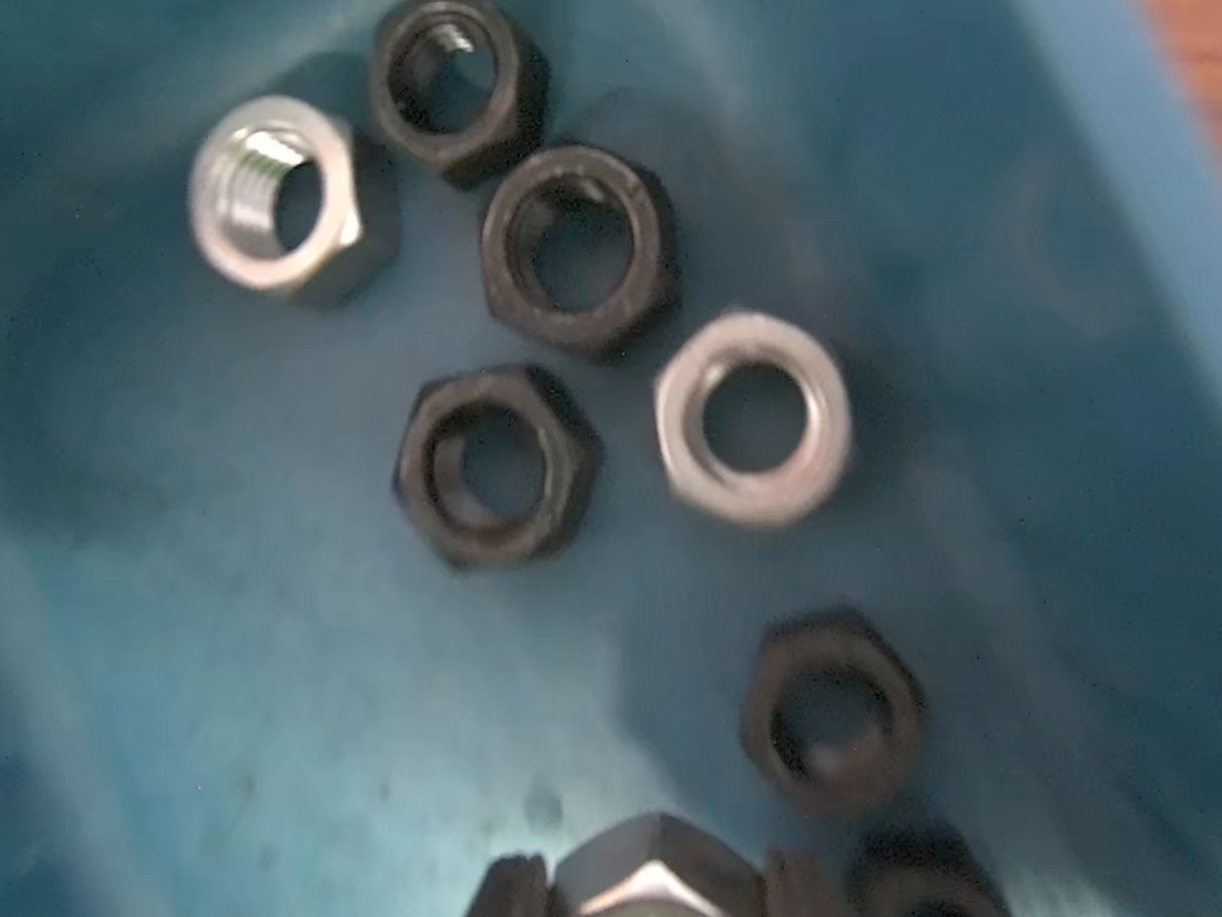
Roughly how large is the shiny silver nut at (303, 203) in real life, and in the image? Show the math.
True size ≈ 2.9 cm
Endpoints: (193, 169), (396, 233)
Apparent size = √((396 - 193)² + (233 - 169)²) = 213 px
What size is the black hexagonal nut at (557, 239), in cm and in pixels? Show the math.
True size ≈ 2.6 cm
Endpoints: (486, 214), (679, 284)
Apparent size = √((679 - 486)² + (284 - 214)²) = 205 px
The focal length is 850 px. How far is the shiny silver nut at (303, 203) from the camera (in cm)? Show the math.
Depth = focal length · true size / apparent size = 850 · 2.9 / 213 = 11.6 cm
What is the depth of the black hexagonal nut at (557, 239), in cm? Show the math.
Depth = focal length · true size / apparent size = 850 · 2.6 / 205 = 10.8 cm
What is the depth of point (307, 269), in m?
0.12
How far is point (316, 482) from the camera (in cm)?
12.8
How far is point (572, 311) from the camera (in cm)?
11.6
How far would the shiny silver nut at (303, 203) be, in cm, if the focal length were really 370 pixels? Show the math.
Depth = focal length · true size / apparent size = 370 · 2.9 / 213 = 5.0 cm
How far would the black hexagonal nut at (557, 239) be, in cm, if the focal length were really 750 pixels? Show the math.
Depth = focal length · true size / apparent size = 750 · 2.6 / 205 = 9.5 cm
